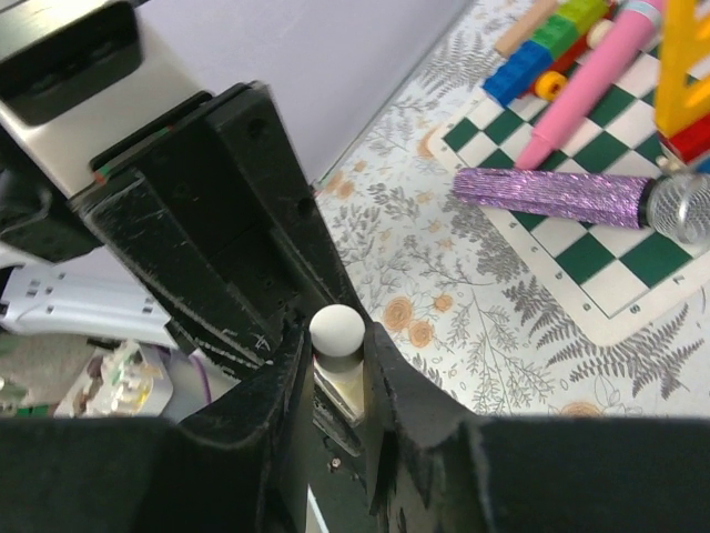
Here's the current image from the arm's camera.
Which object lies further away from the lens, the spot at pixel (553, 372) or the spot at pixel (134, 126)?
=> spot at pixel (553, 372)
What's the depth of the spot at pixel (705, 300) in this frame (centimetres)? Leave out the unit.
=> 35.0
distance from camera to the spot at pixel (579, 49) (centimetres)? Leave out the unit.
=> 48.7
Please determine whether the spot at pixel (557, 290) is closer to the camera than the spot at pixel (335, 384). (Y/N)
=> N
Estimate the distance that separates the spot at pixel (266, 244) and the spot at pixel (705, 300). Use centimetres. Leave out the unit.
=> 32.9
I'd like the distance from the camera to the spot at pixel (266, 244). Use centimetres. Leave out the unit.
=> 19.7
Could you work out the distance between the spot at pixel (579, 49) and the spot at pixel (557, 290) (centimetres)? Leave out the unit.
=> 25.2
